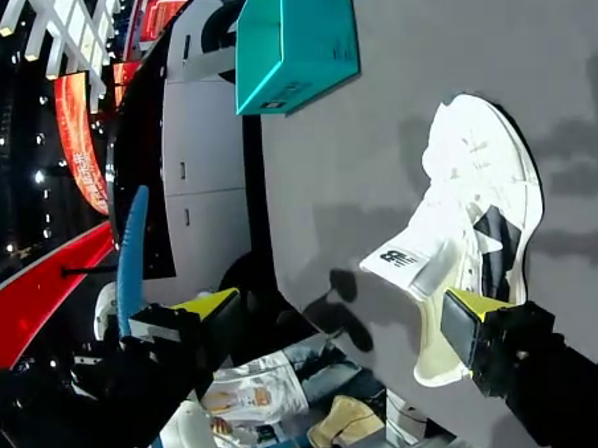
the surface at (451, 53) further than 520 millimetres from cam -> no
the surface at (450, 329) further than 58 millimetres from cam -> yes
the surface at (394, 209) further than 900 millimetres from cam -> no
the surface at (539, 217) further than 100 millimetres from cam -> yes
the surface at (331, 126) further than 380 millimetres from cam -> yes
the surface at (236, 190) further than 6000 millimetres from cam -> no
